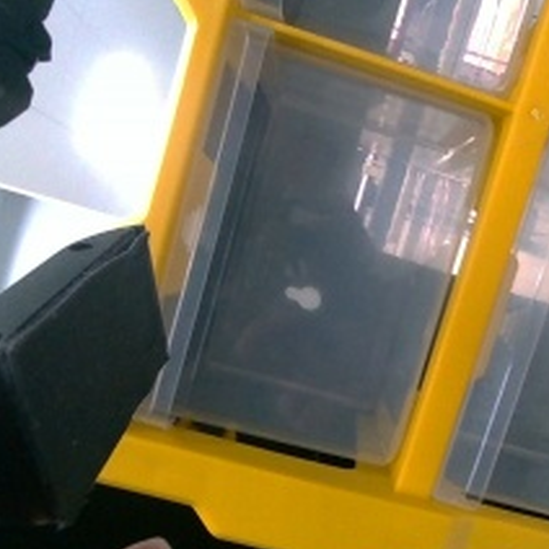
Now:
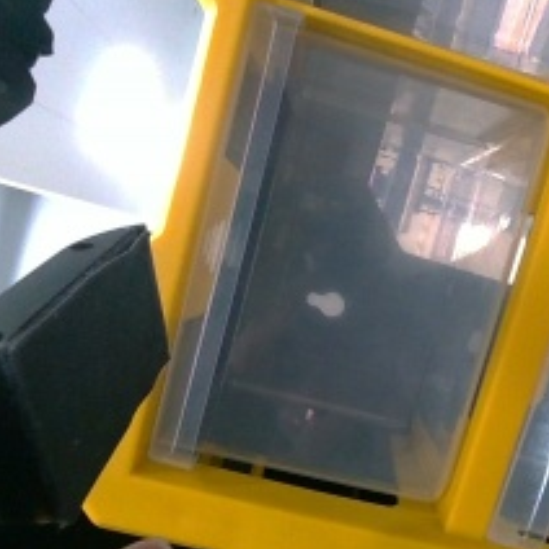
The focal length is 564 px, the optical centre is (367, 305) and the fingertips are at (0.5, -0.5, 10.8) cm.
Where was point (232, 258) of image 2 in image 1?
[206, 238]
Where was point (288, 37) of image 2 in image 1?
[259, 49]
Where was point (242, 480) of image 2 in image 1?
[215, 441]
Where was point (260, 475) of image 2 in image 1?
[233, 439]
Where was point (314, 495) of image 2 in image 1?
[281, 458]
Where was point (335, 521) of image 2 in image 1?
[297, 478]
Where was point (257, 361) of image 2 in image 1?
[235, 345]
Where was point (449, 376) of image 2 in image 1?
[404, 360]
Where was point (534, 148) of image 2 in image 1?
[478, 151]
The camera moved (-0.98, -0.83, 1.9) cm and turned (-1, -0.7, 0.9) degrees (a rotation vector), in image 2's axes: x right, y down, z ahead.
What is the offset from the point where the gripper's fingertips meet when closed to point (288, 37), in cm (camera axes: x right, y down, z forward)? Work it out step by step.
In image 1: (259, 49)
Lens distortion: small
With the camera's turn undone = (259, 49) rotated by (1, 0.7, -0.9) degrees = (261, 39)
Parallax in x = 261 − 288 = -27 px
Pixels from centre = 261 − 367 = -106 px
Depth = (focal length × move right − pixels from centre × move ahead) ÷ parallax = (564 × (-0.98) − (-106) × 1.9) ÷ (-27) = (-552.72 − (-201.4)) ÷ (-27) = -351.32 ÷ (-27) = 13.0 cm
Right of the camera = (x − centre x) × depth ÷ focal length = (288 − 367) × 13.0 ÷ 564 = -1.8 cm
Down from the camera = (y − centre y) × depth ÷ focal length = (37 − 305) × 13.0 ÷ 564 = -6.2 cm
Offset = (right, down, depth) − fingertips = (-1.8, -6.2, 13.0) − (0.5, -0.5, 10.8) = (-2.3, -5.7, 2.2) cm
Between the fingers? no
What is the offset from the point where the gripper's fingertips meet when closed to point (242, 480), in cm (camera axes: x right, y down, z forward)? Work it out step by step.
In image 1: (215, 441)
Lens distortion: small
With the camera's turn undone = (215, 441) rotated by (1, 0.7, -0.9) degrees = (225, 433)
Parallax in y = 433 − 480 = -47 px
Pixels from centre = 433 − 305 = 128 px
Depth = (focal length × move down − pixels from centre × move ahead) ÷ parallax = (564 × (-0.83) − 128 × 1.9) ÷ (-47) = (-468.12 − 243.2) ÷ (-47) = -711.32 ÷ (-47) = 15.1 cm
Right of the camera = (x − centre x) × depth ÷ focal length = (242 − 367) × 15.1 ÷ 564 = -3.3 cm
Down from the camera = (y − centre y) × depth ÷ focal length = (480 − 305) × 15.1 ÷ 564 = 4.7 cm
Offset = (right, down, depth) − fingertips = (-3.3, 4.7, 15.1) − (0.5, -0.5, 10.8) = (-3.8, 5.2, 4.3) cm
Between the fingers? no
